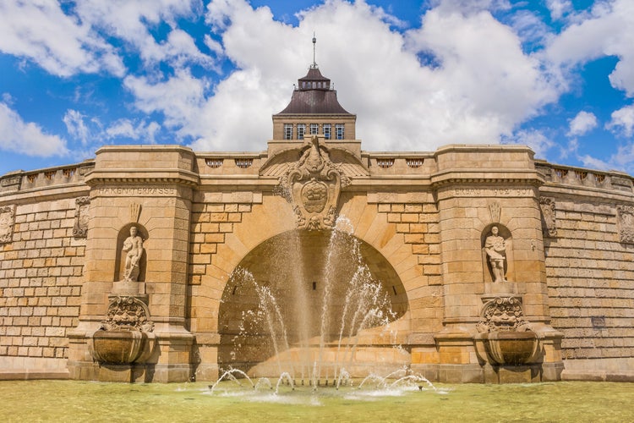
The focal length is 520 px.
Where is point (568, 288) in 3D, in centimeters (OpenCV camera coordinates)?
(794, 244, 1630)

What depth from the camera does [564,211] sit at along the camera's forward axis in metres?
16.8

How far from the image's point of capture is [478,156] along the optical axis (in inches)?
599

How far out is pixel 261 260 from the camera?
630 inches

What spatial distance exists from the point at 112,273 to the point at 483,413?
10.6m

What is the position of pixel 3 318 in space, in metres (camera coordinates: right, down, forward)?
(-10.74, 3.67, 17.70)

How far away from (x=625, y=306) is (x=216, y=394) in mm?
13881

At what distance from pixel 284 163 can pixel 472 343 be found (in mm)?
7424

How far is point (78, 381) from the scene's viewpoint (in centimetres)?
1328

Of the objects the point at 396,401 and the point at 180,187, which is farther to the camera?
the point at 180,187

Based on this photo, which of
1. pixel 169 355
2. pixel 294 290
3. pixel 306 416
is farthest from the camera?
pixel 294 290

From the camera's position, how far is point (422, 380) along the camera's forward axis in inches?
552

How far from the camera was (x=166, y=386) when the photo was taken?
12844 millimetres

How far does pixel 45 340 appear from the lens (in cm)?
1672

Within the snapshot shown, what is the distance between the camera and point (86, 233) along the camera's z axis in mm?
16750

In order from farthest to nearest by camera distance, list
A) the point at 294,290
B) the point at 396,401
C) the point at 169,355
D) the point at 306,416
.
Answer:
the point at 294,290, the point at 169,355, the point at 396,401, the point at 306,416

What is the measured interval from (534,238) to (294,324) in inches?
307

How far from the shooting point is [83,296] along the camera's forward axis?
14.6m

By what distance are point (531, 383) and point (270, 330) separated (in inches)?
304

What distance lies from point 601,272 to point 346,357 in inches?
351

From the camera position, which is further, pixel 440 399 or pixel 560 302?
pixel 560 302

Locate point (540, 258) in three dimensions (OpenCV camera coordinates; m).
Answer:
(6.33, 1.33, 14.62)

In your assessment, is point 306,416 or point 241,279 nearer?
point 306,416
